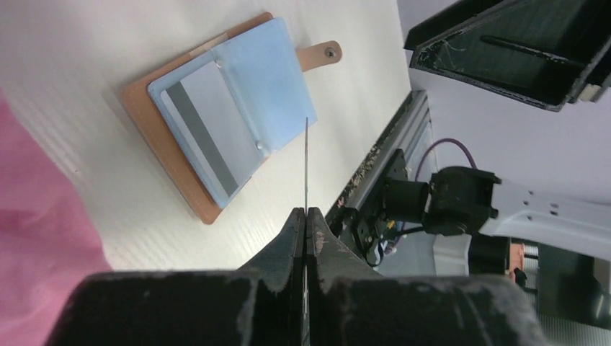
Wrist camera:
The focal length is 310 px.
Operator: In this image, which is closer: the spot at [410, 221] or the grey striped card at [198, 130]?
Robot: The grey striped card at [198, 130] is nearer.
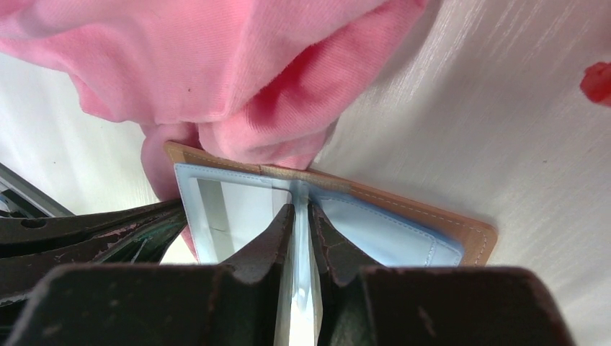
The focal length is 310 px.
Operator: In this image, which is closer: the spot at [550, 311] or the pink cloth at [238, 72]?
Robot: The spot at [550, 311] is nearer.
